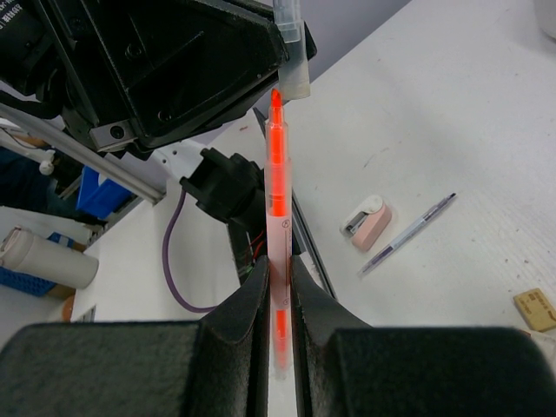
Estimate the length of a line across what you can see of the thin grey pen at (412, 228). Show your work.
Actual size ≈ 14.4 cm
Edges: (359, 276), (454, 193)
Size in pixels = sqrt((454 - 359)^2 + (276 - 193)^2) = 126 px
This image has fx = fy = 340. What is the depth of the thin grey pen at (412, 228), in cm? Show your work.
Distance from the camera = focal length * actual size / size in pixels = 340 * 14.4 / 126 = 38.9 cm
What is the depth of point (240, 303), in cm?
9.0
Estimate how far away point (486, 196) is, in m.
0.365
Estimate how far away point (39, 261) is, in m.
0.714
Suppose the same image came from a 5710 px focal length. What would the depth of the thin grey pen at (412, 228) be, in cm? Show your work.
Distance from the camera = focal length * actual size / size in pixels = 5710 * 14.4 / 126 = 652.6 cm
